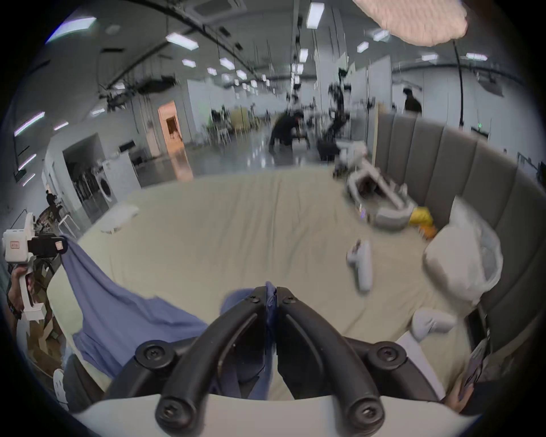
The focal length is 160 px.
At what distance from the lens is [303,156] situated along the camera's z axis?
2.758 metres

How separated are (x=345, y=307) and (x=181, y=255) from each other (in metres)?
0.456

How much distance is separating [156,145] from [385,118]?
8209 millimetres

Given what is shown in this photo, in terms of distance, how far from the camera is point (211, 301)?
0.313 m

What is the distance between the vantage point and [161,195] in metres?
0.832

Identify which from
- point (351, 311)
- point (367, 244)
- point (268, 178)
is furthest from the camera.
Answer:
point (268, 178)

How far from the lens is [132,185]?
6.667 feet

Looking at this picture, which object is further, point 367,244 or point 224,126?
point 224,126

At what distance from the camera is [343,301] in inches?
11.31

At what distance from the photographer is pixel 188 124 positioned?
17.897 ft

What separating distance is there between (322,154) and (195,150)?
4.608m

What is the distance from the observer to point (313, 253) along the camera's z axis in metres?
0.399

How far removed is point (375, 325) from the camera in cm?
23.1

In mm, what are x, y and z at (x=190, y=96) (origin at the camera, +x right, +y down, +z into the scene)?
(-3395, -5011, 4782)

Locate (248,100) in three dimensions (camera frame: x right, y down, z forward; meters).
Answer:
(-0.981, -4.618, 5.160)

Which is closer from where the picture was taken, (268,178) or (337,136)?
(268,178)

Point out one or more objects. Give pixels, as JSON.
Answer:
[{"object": "shirt", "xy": [124, 314]}]

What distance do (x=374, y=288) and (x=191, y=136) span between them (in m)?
7.578
